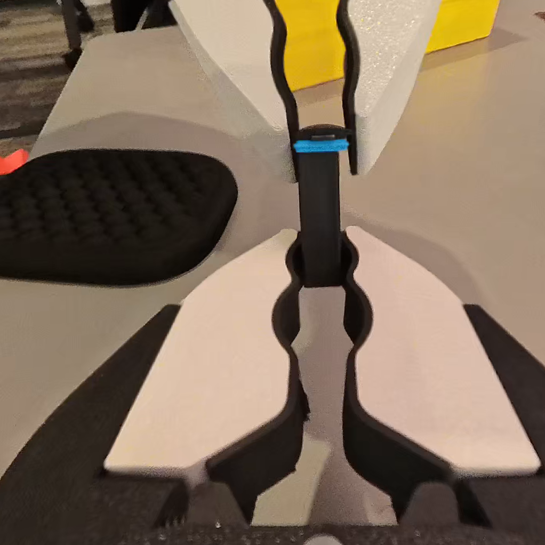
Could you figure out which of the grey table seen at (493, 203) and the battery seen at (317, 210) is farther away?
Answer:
the grey table
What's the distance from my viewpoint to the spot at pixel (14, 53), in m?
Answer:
2.784 m
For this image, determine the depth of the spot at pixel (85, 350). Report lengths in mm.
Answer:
244 mm
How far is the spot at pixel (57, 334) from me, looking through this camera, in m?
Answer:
0.256 m
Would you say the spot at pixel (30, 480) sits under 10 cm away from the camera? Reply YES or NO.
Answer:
YES
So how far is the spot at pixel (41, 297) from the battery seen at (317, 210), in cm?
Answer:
22.8 cm
